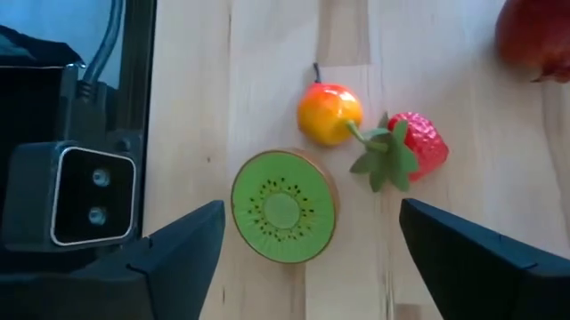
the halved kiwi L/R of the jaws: Left.
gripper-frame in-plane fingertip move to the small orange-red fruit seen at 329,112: Right: 0.7 cm, up: 2.9 cm.
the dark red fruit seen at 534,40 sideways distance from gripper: Right: 9.5 cm.
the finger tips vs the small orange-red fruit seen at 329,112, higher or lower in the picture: Lower.
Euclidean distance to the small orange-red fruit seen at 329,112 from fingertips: 4.9 cm.
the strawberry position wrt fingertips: Right: 4.5 cm, up: 1.9 cm, forward: 2.4 cm.
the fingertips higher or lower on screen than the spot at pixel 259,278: Higher.
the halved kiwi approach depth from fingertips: 1.2 cm.
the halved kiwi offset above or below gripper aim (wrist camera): Down: 1.2 cm.
